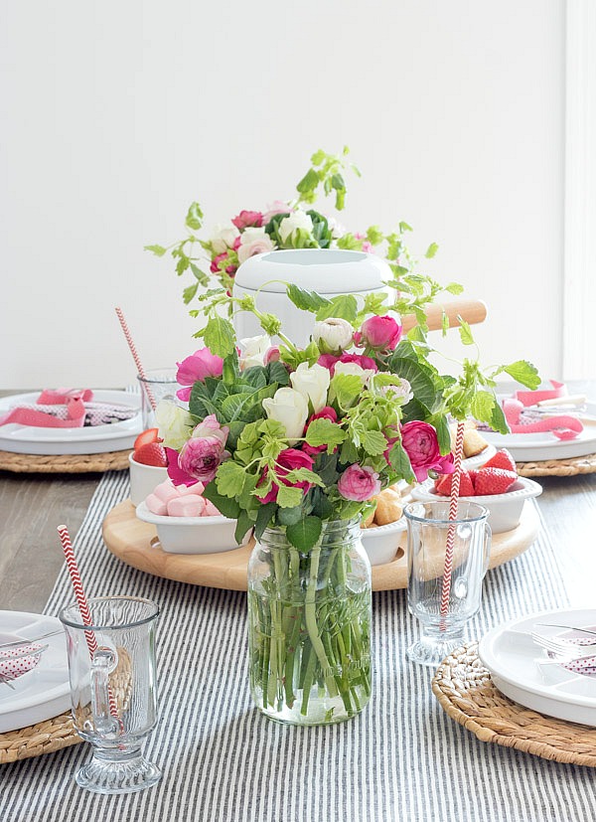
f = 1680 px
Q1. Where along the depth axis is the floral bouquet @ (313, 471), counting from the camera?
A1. Roughly 1.28 m from the viewpoint.

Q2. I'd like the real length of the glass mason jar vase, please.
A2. I make the glass mason jar vase about 0.16 m.

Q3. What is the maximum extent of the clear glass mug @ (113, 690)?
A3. 0.15 m or so.

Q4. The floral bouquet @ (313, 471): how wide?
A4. Around 0.33 m, I'd say.

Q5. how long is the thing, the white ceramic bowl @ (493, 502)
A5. My estimate is 0.13 m.

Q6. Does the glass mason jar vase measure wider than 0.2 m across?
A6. No

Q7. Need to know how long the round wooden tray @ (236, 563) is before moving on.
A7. Looks like 0.42 m.

